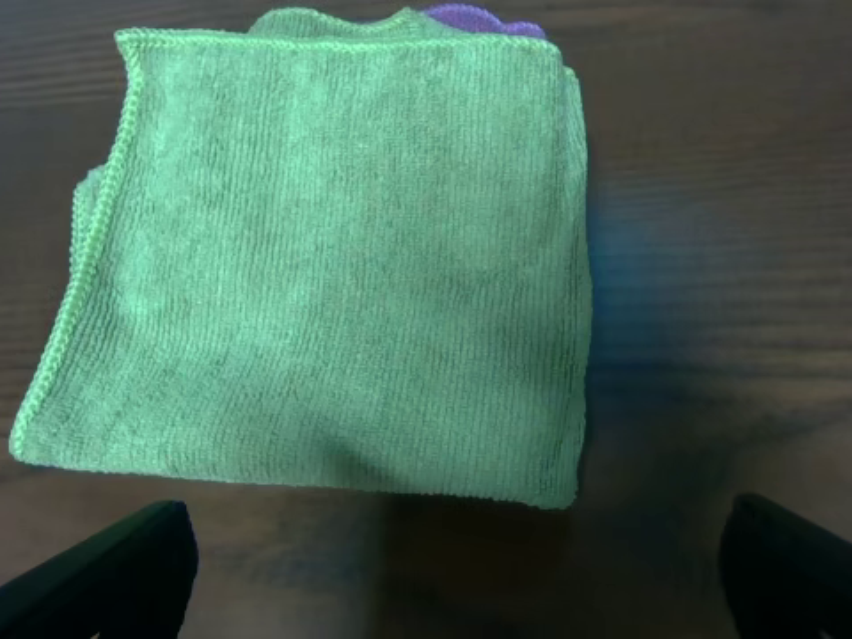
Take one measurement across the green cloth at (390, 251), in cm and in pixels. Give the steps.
Physical size ≈ 15.1 cm
Edges: (72, 226), (586, 267)
Size in pixels = √((586 - 72)² + (267 - 226)²) = 516 px
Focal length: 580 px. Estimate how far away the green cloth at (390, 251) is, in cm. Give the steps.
Distance from the camera = focal length · physical size / size in pixels = 580 · 15.1 / 516 = 17.0 cm
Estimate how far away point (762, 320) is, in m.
0.187
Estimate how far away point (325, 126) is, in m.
0.164
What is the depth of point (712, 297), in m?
0.193
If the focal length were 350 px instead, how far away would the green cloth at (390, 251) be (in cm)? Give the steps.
Distance from the camera = focal length · physical size / size in pixels = 350 · 15.1 / 516 = 10.2 cm
